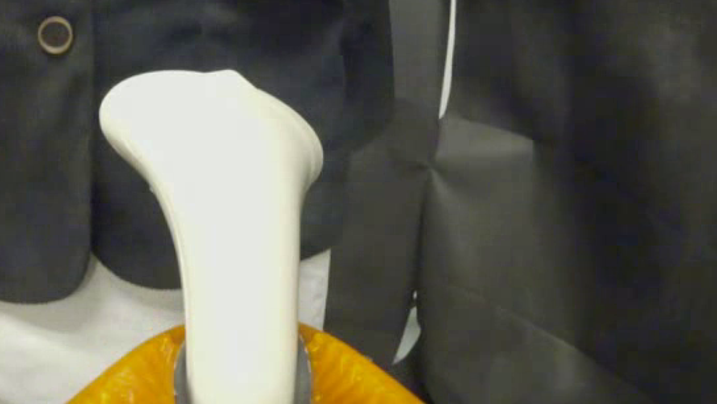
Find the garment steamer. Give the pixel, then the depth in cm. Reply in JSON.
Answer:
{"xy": [231, 256], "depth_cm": 11.4}

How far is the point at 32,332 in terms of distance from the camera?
0.247 meters

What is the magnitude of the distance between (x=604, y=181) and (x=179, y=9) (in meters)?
0.616

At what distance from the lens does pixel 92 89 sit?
0.218m

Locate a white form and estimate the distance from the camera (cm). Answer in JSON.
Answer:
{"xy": [53, 336], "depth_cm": 25.2}

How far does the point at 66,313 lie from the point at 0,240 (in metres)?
0.080

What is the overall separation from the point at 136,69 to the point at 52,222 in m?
0.133

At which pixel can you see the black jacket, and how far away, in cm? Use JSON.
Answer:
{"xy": [79, 20], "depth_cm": 19.6}

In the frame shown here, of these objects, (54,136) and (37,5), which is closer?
(37,5)

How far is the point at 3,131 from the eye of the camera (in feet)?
0.653

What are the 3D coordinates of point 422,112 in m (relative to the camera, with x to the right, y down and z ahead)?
(0.148, -0.220, 0.923)

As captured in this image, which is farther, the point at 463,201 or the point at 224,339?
the point at 463,201

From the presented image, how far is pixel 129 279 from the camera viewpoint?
0.257 m

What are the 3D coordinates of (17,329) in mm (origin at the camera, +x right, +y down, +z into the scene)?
(-258, 130, 243)

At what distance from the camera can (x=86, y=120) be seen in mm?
223

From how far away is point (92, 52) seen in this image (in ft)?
0.685

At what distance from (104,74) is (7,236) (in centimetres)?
15.4

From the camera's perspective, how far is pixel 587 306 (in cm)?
60.1

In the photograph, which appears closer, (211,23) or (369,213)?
(211,23)

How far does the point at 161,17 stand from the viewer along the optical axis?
0.219 meters
